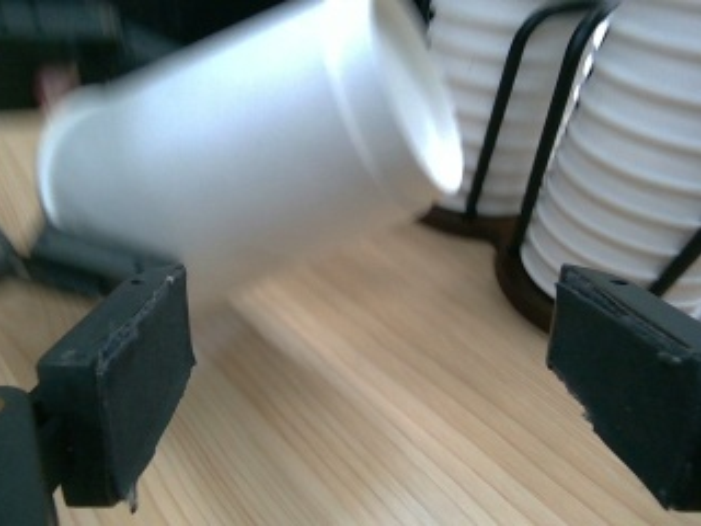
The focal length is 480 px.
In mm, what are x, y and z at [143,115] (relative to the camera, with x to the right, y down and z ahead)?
(-56, -40, 126)

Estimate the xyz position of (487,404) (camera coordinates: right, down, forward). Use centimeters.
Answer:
(5.7, 5.9, 20.2)

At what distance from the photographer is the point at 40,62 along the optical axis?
157 millimetres

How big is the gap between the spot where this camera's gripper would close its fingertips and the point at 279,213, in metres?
0.031

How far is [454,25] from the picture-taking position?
23.6 centimetres

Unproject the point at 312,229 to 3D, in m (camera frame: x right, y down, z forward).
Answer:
(-0.010, -0.009, 0.127)

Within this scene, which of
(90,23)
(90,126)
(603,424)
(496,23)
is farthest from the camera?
(496,23)

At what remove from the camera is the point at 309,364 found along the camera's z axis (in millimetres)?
212

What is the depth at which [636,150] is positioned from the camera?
0.181 metres

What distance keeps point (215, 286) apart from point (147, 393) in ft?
0.235

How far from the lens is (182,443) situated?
0.179 metres

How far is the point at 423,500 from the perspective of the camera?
17.0cm

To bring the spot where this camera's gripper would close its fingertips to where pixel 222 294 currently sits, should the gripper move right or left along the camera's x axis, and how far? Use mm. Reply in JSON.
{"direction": "left", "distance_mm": 44}

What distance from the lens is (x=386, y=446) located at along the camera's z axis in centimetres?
18.5

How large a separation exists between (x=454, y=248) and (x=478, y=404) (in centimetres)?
10.4

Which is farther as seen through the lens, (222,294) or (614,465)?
(614,465)

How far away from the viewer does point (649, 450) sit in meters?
0.073

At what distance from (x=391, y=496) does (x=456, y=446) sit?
1.33 inches

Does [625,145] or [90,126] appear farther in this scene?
[625,145]

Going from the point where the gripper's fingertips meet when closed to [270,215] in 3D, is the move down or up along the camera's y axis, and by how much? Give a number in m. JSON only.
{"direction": "up", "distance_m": 0.019}

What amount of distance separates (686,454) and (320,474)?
0.132 m

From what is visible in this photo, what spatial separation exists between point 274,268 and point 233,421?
8.1cm

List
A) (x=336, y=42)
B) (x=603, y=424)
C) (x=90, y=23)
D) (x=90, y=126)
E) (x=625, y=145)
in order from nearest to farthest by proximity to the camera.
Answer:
(x=603, y=424)
(x=336, y=42)
(x=90, y=126)
(x=90, y=23)
(x=625, y=145)

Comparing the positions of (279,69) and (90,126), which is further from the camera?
(90,126)

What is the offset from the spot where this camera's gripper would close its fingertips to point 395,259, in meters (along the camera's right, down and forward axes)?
(0.022, -0.008, 0.158)

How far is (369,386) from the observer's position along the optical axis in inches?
8.07

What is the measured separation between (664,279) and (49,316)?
0.901 ft
